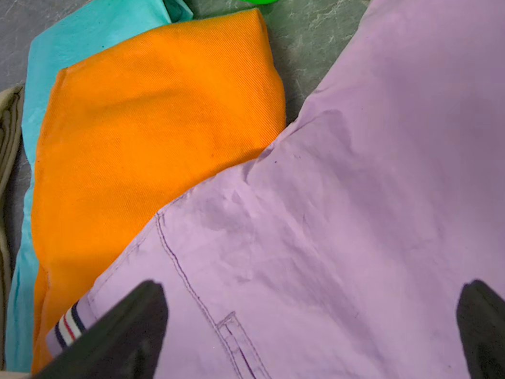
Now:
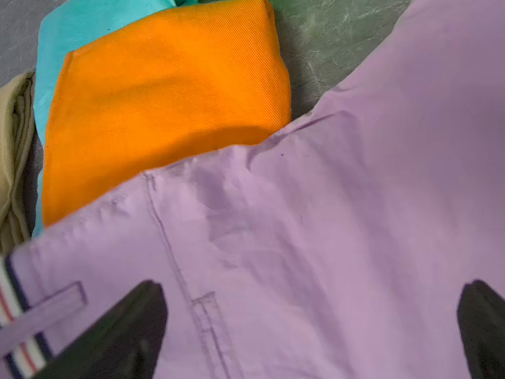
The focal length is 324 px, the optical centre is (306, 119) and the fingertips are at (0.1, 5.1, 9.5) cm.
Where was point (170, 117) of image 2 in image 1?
[166, 127]
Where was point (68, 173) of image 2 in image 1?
[60, 187]
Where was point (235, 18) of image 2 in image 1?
[230, 31]
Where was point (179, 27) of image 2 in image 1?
[175, 41]
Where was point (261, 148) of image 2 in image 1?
[256, 160]
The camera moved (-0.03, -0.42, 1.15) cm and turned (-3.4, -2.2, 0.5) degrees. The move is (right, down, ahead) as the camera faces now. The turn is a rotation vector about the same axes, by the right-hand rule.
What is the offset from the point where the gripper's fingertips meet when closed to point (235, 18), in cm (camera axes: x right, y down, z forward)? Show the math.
Same point in image 1: (230, 31)
Lens distortion: small
With the camera's turn undone = (230, 31) rotated by (3.4, 2.2, -0.5) degrees = (241, 11)
Shift in y = 11 - 18 = -7 px, too small to triangulate
Depth by eye ≈ 24.5 cm
Right of the camera ≈ -5.4 cm
Down from the camera ≈ -7.1 cm
From the fingertips = (right, down, depth) - fingertips = (-5.4, -7.1, 24.5) - (0.1, 5.1, 9.5) = (-5.5, -12.2, 15.0) cm
If I closed now, would that point be between the fingertips? no
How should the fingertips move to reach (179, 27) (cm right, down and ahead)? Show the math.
Same point in image 1: (175, 41)
Lens distortion: small
With the camera's turn undone = (175, 41) rotated by (3.4, 2.2, -0.5) degrees = (187, 23)
Shift in x = 187 - 179 = 8 px, too small to triangulate
Depth by eye ≈ 25.8 cm
Right of the camera ≈ -10.2 cm
Down from the camera ≈ -6.8 cm
From the fingertips = (right, down, depth) - fingertips = (-10.2, -6.8, 25.8) - (0.1, 5.1, 9.5) = (-10.3, -11.9, 16.3) cm
If I closed now, would that point be between the fingertips? no
